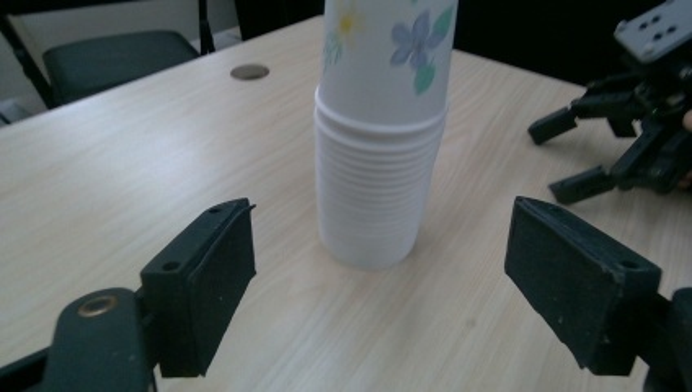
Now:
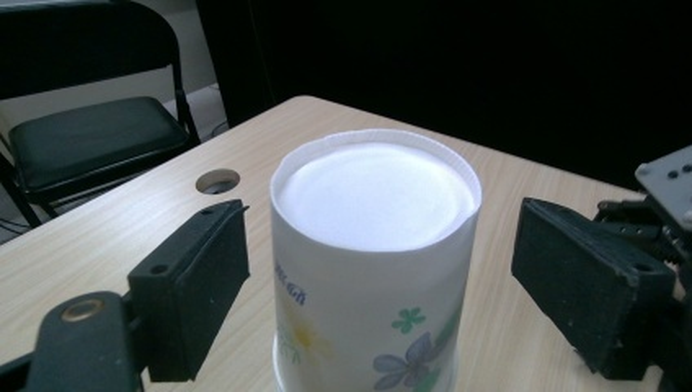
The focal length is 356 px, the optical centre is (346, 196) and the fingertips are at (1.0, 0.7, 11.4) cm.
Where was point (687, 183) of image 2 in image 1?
[653, 29]
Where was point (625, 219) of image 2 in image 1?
[606, 89]
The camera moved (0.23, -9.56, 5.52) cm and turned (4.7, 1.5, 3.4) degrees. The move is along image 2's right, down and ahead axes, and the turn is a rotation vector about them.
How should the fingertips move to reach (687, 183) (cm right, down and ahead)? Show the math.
Same point in image 1: (653, 29)
Lens distortion: small
Without the rotation = (653, 29) rotated by (-4.7, -1.5, -3.4) degrees = (618, 50)
Parallax in y = 50 − 183 = -133 px
Pixels from centre = 50 − 196 = -146 px
Depth = (focal length × move down − pixels from centre × move ahead) ÷ parallax = (356 × (-9.56) − (-146) × 5.52) ÷ (-133) = (-3403.36 − (-805.92)) ÷ (-133) = -2597.44 ÷ (-133) = 19.5 cm
Right of the camera ≈ 18.9 cm
Down from the camera ≈ -0.7 cm
From the fingertips = (right, down, depth) − fingertips = (18.9, -0.7, 19.5) − (1.0, 0.7, 11.4) = (17.9, -1.4, 8.1) cm
Would the fingertips close on that exact spot? no
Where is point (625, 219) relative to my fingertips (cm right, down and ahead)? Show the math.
Same point in image 1: (606, 89)
Lens distortion: small
Without the rotation = (606, 89) rotated by (-4.7, -1.5, -3.4) degrees = (581, 108)
Parallax in y = 108 − 219 = -111 px
Pixels from centre = 108 − 196 = -88 px
Depth = (focal length × move down − pixels from centre × move ahead) ÷ parallax = (356 × (-9.56) − (-88) × 5.52) ÷ (-111) = (-3403.36 − (-485.76)) ÷ (-111) = -2917.6 ÷ (-111) = 26.3 cm
Right of the camera ≈ 21.0 cm
Down from the camera ≈ 1.7 cm
From the fingertips = (right, down, depth) − fingertips = (21.0, 1.7, 26.3) − (1.0, 0.7, 11.4) = (20.0, 1.0, 14.9) cm
Would the fingertips close on that exact spot? no
